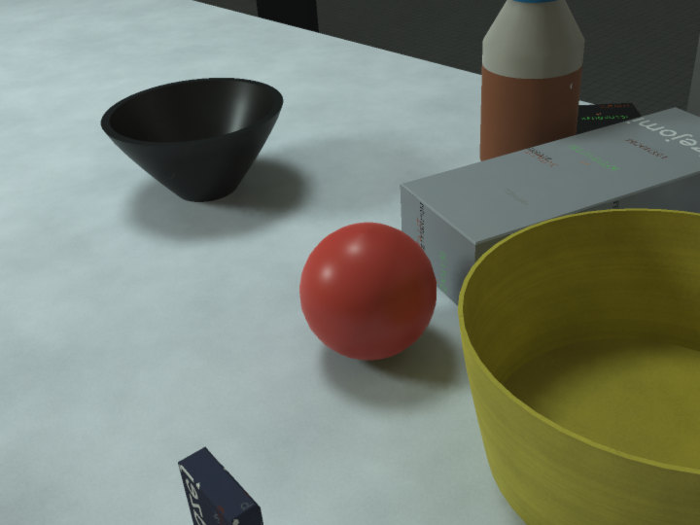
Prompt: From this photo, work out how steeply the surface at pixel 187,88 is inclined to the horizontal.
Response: 65 deg

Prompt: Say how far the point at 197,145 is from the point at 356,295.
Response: 16 centimeters

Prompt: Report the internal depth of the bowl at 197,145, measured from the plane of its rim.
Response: 5 centimeters

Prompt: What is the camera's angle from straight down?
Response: 58 deg

